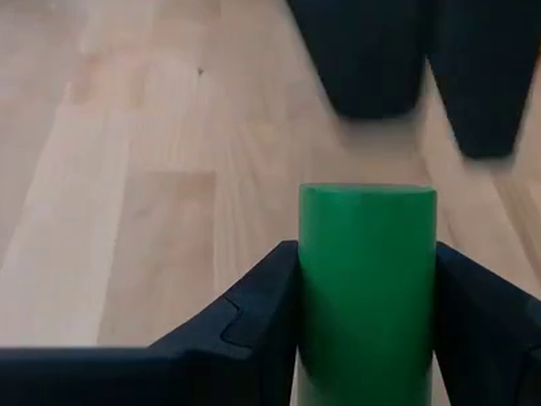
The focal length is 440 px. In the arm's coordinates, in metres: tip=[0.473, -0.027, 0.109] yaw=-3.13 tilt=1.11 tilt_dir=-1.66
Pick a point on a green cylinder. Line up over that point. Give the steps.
Green cylinder: at (368, 284)
Where the gripper would land: (362, 268)
Error right in the image: about -0.006 m
Error up in the image: about -0.019 m
Image right, in the arm's axes = (cos(yaw), sin(yaw)) = (cos(-3.13), sin(-3.13)) = (-1.000, -0.012)
Image up, in the arm's axes = (-sin(yaw), cos(yaw)) = (0.012, -1.000)
Move = error right * image right + error up * image up = -0.006 * (-1.000, -0.012) + (-0.019) * (0.012, -1.000) = (0.006, 0.019) m
Target = tip + move = (0.473, -0.027) + (0.006, 0.019) = (0.479, -0.008) m
Distance to move = sqrt(0.006^2 + 0.019^2) = 0.01992 m
Already lined up (within 0.02 m)? 0.01992 < 0.02, so yes
